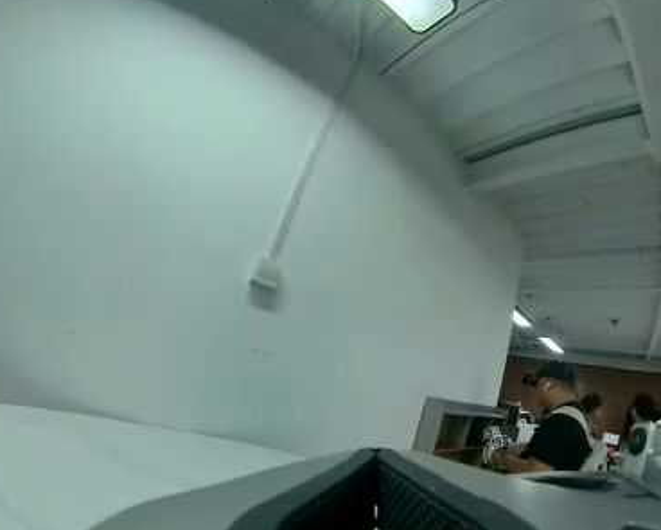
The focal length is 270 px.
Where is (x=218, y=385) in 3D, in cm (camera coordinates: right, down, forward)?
(-37.7, 37.6, 80.9)

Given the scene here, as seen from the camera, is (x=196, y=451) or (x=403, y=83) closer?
(x=196, y=451)

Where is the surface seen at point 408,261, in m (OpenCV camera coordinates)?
(0.373, -0.024, 1.275)

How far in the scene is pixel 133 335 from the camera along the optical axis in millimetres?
716

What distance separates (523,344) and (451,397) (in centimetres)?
394.0

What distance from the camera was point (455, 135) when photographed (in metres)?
1.53

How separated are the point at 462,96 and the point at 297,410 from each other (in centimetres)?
171.2

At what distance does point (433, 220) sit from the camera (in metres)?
1.41

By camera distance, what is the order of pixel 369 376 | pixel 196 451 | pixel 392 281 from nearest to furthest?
pixel 196 451, pixel 369 376, pixel 392 281

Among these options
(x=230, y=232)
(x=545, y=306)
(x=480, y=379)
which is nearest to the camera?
(x=230, y=232)

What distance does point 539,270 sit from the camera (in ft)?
7.99

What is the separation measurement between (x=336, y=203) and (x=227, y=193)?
0.42m

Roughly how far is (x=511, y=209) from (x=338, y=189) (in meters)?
1.57

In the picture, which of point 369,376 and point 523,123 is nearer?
point 369,376

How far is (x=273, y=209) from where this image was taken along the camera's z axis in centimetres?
98.3

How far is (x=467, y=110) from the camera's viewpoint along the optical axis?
1338mm

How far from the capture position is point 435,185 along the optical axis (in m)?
1.45

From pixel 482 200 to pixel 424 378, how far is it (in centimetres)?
127.3

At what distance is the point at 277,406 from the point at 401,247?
88.2 centimetres

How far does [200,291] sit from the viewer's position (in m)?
0.83

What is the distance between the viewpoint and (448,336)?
1.37 metres

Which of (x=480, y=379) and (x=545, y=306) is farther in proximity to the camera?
(x=545, y=306)

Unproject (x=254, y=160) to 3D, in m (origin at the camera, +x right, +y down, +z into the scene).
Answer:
(-0.272, -0.372, 0.966)
